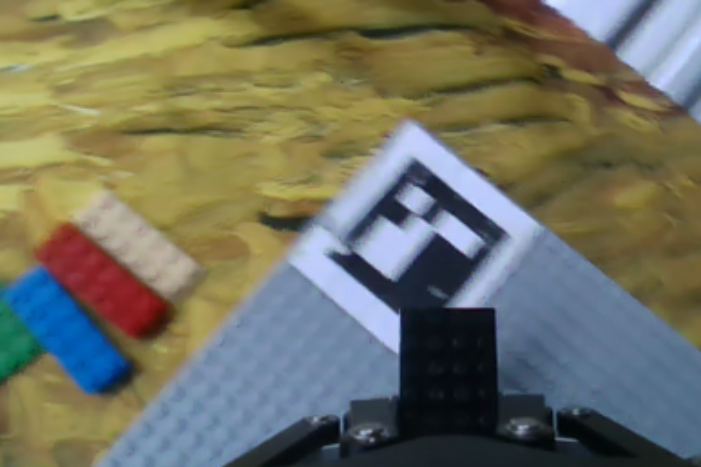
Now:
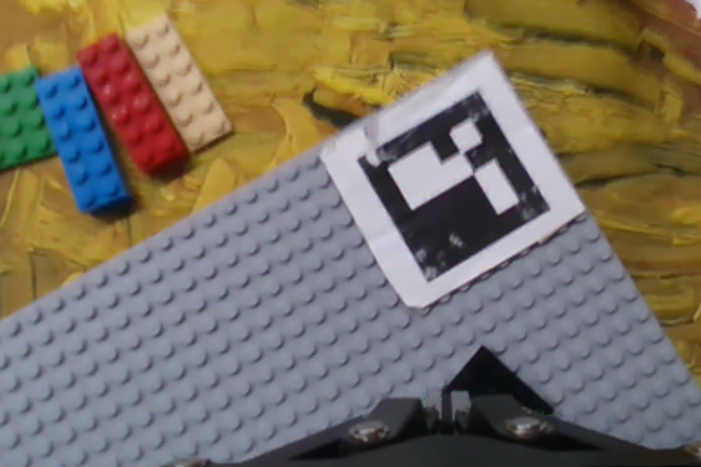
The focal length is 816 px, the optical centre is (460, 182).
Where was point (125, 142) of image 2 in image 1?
[106, 316]
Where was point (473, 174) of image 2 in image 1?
[433, 229]
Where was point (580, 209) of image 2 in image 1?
[538, 227]
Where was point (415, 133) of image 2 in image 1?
[370, 212]
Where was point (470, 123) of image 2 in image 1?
[414, 187]
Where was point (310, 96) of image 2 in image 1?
[264, 213]
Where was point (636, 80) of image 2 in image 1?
[546, 100]
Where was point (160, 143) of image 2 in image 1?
[140, 306]
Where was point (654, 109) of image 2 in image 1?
[570, 119]
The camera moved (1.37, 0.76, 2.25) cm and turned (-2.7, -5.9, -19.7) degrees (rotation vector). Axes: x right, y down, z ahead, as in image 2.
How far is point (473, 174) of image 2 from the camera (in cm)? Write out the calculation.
Same point in image 1: (433, 229)
Lens distortion: small
With the camera's turn undone = (433, 229) rotated by (2.7, 5.9, 19.7) degrees = (508, 194)
Disparity in x = 508 - 473 = 35 px
Pixels from centre = 508 - 460 = 48 px
Depth = (focal length * move right - pixels from centre * move ahead) / disparity = (816 * 1.37 - 48 * 2.25) / 35 = (1117.92 - 108) / 35 = 1009.92 / 35 = 28.9 cm
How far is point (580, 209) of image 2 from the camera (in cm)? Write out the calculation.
Same point in image 1: (538, 227)
Lens distortion: small
With the camera's turn undone = (538, 227) rotated by (2.7, 5.9, 19.7) degrees = (608, 228)
Disparity in x = 608 - 580 = 28 px
Pixels from centre = 608 - 460 = 148 px
Depth = (focal length * move right - pixels from centre * move ahead) / disparity = (816 * 1.37 - 148 * 2.25) / 28 = (1117.92 - 333) / 28 = 784.92 / 28 = 28.0 cm
